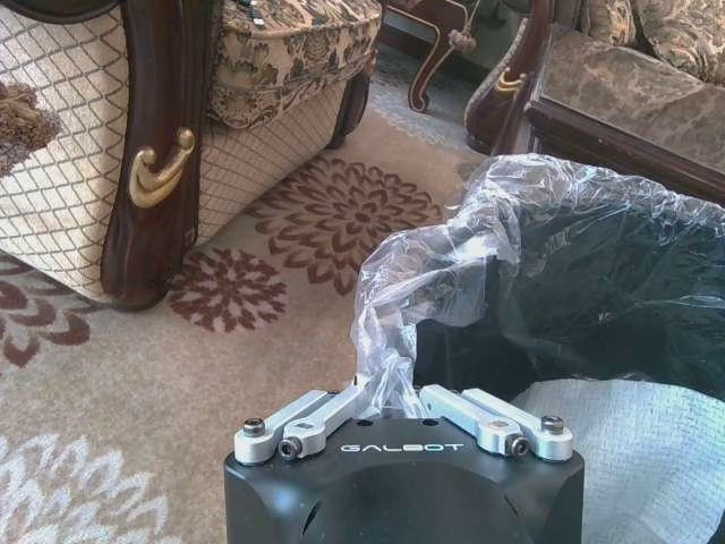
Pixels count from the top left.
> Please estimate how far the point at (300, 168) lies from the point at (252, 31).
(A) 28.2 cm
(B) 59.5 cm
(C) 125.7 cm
(B) 59.5 cm
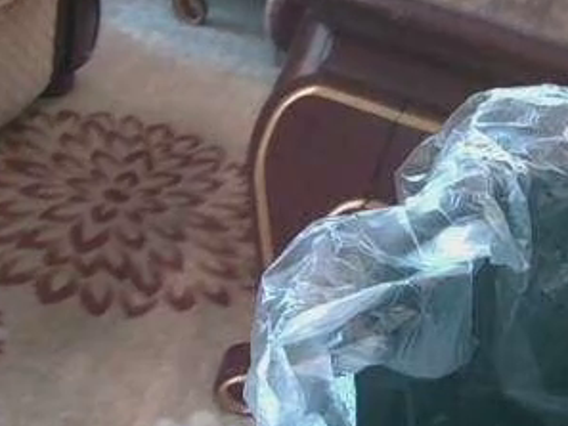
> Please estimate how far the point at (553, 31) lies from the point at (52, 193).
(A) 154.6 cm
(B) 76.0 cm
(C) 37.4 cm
(B) 76.0 cm
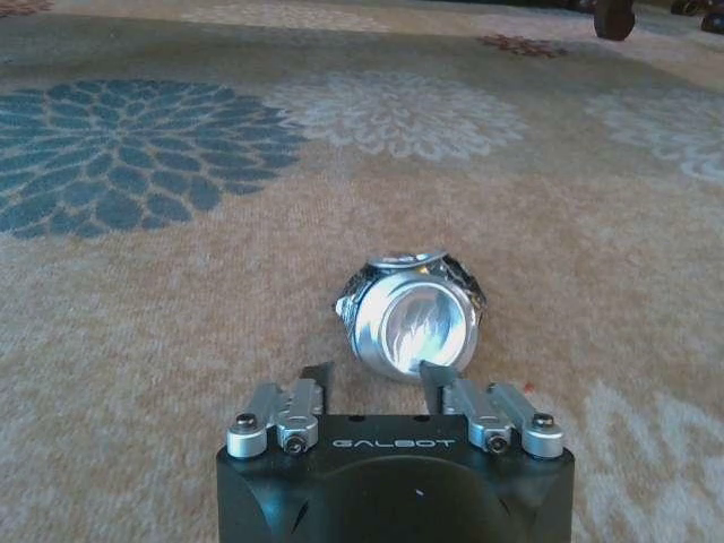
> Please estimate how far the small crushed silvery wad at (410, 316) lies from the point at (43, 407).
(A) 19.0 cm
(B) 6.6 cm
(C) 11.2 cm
(A) 19.0 cm
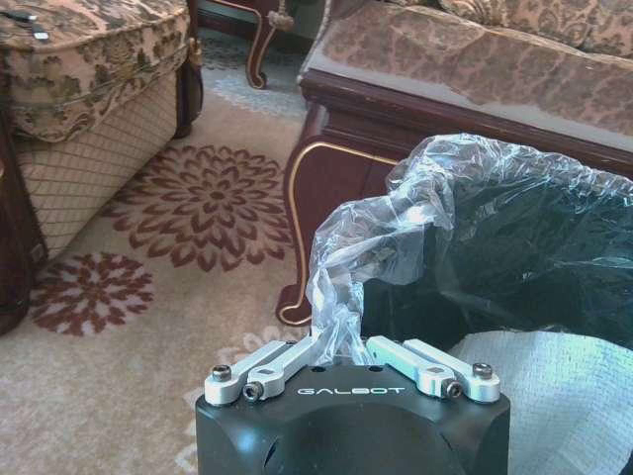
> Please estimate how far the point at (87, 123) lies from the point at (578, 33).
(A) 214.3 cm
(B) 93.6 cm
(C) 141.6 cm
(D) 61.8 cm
(A) 214.3 cm
